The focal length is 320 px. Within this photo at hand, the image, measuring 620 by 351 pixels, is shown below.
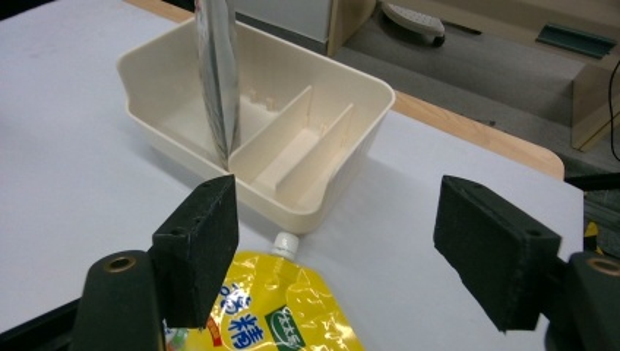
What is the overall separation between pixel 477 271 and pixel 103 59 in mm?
514

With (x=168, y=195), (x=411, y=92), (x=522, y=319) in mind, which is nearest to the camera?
(x=522, y=319)

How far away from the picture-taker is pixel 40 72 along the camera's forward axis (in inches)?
16.00

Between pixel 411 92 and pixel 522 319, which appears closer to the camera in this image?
pixel 522 319

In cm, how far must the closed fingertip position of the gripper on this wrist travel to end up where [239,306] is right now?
16.5

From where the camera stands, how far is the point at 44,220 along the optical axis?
281 millimetres

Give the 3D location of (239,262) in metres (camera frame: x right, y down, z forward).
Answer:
(-0.057, 0.071, 0.256)

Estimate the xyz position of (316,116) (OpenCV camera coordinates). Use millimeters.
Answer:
(8, -65, 350)

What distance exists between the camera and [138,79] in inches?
12.13

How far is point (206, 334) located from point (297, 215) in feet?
0.343

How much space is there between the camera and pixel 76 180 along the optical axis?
0.308m

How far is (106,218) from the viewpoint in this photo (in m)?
0.285

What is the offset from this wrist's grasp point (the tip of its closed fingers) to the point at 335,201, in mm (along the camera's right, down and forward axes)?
(16, 18, 190)

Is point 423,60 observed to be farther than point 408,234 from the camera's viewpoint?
Yes

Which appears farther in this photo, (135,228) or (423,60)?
(423,60)

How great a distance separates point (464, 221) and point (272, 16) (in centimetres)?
166.9

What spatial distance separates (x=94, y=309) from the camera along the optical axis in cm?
5.2

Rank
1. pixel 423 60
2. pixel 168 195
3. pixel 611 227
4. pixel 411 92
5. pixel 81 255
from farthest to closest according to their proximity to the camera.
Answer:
pixel 423 60, pixel 411 92, pixel 611 227, pixel 168 195, pixel 81 255

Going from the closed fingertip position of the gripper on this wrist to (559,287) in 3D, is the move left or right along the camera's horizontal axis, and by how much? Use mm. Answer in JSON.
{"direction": "right", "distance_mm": 42}

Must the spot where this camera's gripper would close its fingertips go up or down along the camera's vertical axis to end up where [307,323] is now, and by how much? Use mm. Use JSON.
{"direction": "down", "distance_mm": 104}

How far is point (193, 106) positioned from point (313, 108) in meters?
0.146

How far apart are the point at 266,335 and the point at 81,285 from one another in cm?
15.3

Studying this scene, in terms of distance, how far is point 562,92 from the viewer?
1488 millimetres

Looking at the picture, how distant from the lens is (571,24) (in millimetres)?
1036

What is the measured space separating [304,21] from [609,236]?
142.2 cm

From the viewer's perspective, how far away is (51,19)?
487 mm

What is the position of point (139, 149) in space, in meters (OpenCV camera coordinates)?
(-0.181, -0.027, 0.338)
